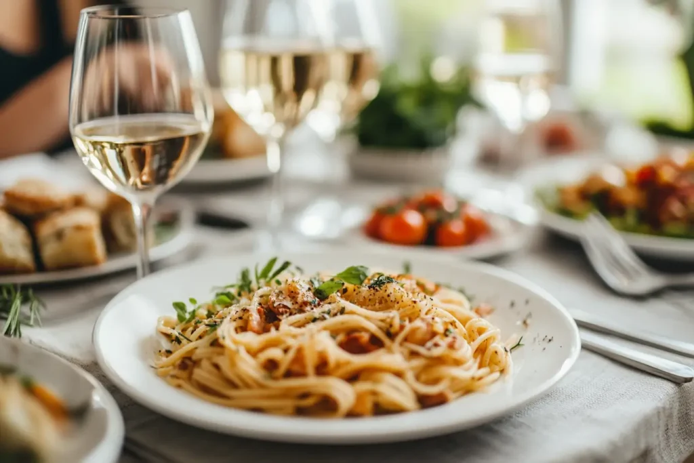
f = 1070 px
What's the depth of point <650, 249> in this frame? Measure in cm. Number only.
89.7

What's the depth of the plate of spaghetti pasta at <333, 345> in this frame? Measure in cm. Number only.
60.7

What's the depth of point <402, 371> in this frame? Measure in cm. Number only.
59.7

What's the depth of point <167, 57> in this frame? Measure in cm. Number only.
73.4

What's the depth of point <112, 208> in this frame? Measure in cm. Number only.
88.5

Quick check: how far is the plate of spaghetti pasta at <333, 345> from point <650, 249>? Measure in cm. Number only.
39.4

